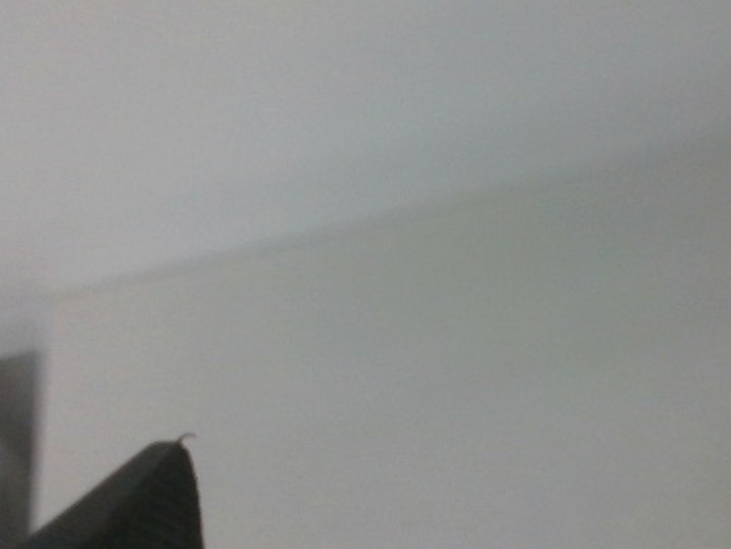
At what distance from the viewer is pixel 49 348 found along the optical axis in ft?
2.229

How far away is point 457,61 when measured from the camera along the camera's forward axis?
61.8cm

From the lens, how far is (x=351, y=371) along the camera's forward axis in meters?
0.616

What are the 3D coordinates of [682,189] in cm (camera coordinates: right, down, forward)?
(24.2, -6.5, 66.2)

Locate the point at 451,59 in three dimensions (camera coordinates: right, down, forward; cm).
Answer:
(6.0, -15.0, 61.6)

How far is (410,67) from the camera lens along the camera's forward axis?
61.4cm

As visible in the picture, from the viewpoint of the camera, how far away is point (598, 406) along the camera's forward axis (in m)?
0.563

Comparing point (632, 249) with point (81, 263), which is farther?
point (81, 263)

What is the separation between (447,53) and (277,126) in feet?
0.425

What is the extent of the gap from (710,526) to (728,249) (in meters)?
0.210

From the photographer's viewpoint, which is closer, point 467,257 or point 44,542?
point 44,542

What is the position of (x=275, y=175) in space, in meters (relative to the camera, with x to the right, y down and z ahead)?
(-0.066, -0.073, 0.665)

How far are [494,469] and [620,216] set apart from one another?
226mm

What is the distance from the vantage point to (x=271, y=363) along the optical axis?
0.634 metres

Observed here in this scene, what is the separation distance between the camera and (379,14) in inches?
22.78

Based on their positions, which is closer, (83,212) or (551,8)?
(551,8)

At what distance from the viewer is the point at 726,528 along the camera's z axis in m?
0.501

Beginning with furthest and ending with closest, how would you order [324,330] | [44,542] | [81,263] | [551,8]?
[81,263] > [324,330] > [551,8] > [44,542]

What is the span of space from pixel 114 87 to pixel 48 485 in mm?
264

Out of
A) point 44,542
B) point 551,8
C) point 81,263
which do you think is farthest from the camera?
point 81,263

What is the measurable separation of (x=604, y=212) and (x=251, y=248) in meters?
0.275

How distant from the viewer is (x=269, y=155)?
65.0cm

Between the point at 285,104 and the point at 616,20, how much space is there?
242 mm
